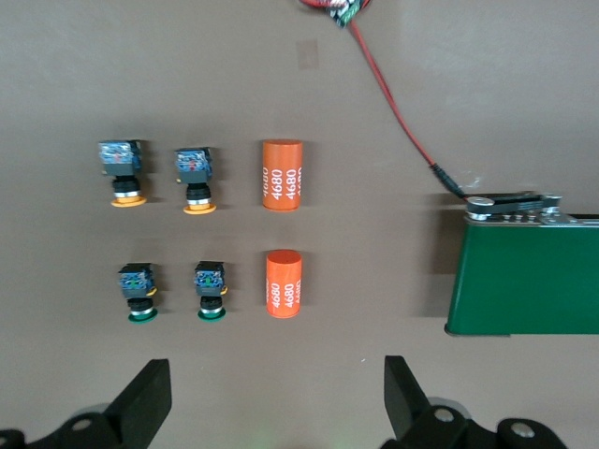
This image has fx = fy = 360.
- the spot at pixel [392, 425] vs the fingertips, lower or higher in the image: lower
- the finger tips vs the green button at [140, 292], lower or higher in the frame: lower
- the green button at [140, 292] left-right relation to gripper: left
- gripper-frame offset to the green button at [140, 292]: left by 206 mm; down by 50 mm; forward by 313 mm
